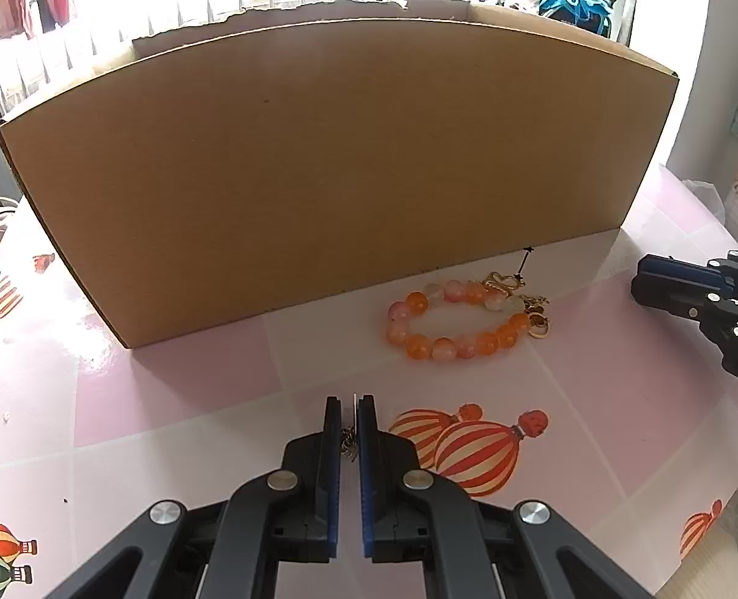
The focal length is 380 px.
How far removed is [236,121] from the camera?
9.2 cm

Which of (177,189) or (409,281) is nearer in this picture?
(177,189)

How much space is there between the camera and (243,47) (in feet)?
0.252

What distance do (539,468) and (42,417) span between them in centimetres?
21.2

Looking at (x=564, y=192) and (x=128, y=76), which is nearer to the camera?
(x=128, y=76)

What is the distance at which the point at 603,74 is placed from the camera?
112mm

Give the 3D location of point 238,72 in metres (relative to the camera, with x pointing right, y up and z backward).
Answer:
(-0.033, 0.060, -0.082)

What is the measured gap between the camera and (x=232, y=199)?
111 mm

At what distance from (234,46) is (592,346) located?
17.4cm

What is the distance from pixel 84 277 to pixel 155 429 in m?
0.064

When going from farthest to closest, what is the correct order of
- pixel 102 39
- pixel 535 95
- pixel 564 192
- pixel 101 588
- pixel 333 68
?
pixel 102 39 > pixel 564 192 > pixel 535 95 > pixel 333 68 > pixel 101 588

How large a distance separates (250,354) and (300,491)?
0.265ft

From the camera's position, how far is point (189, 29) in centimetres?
20.7

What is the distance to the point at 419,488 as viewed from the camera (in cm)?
7.4

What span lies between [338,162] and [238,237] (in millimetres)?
43

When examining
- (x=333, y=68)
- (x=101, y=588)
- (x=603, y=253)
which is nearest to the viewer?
(x=101, y=588)

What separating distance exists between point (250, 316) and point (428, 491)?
0.367 feet

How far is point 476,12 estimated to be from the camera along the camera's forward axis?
10.06 inches

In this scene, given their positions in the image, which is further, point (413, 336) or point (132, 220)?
point (413, 336)

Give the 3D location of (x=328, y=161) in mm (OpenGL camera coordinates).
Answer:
(-12, 44, -113)

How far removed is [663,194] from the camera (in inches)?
9.98

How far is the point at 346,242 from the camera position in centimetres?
14.3

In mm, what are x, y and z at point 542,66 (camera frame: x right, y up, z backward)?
(62, 83, -105)
